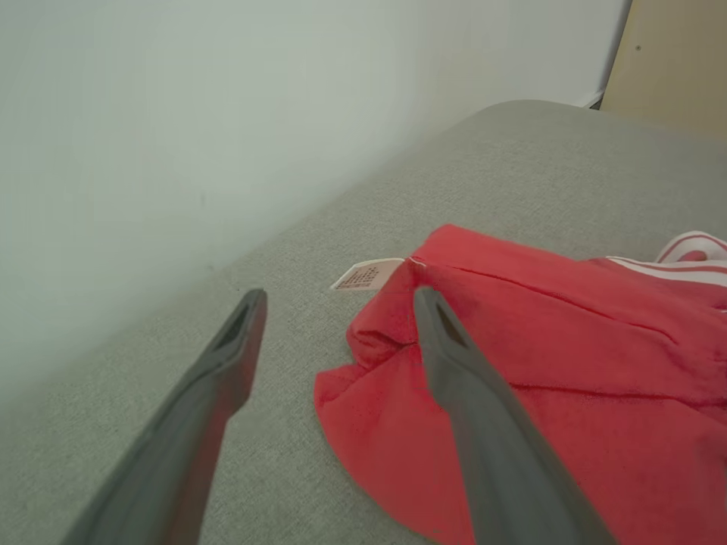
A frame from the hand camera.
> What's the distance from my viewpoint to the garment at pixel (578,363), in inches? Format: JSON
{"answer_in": 6.3}
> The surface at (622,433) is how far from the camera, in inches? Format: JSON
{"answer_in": 5.7}
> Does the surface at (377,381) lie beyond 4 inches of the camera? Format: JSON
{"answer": true}
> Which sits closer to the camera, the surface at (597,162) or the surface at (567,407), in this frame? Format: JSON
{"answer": "surface at (567,407)"}
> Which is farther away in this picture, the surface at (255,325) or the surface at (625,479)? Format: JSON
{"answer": "surface at (625,479)"}
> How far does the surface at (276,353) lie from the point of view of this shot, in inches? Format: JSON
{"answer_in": 9.8}
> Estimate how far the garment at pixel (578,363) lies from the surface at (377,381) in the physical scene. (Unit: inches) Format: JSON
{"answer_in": 3.8}
